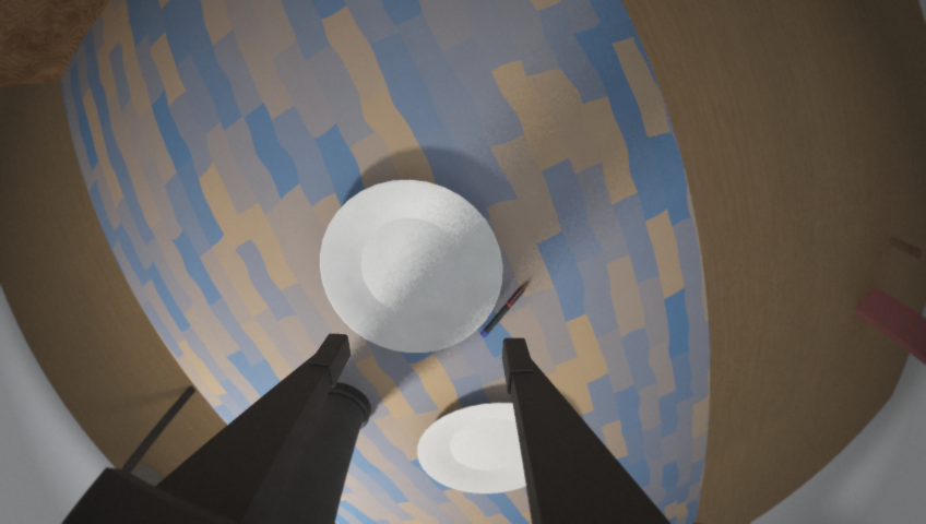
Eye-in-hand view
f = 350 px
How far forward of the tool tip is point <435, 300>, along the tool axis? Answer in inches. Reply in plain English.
It's 10.2 in.
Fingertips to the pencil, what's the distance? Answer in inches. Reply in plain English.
About 11.2 in straight-line.
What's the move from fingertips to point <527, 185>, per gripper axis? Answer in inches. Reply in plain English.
Looks like 3.4 in right, 1.8 in up and 10.2 in forward.
